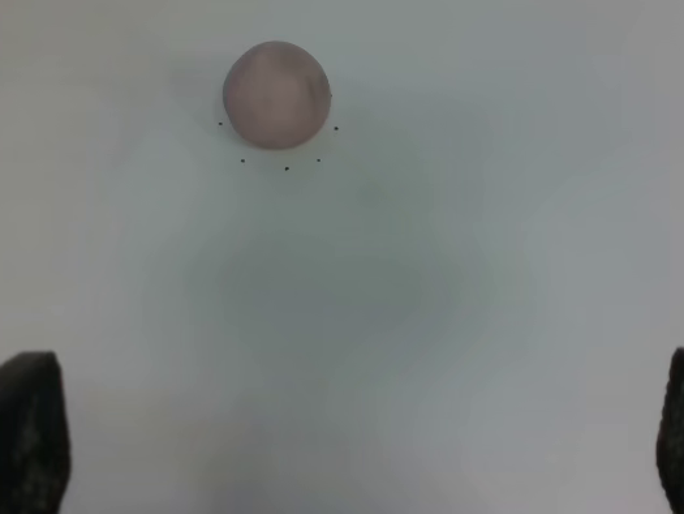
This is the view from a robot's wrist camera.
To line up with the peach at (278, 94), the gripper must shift left.
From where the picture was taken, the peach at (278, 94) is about 45.6 centimeters away.
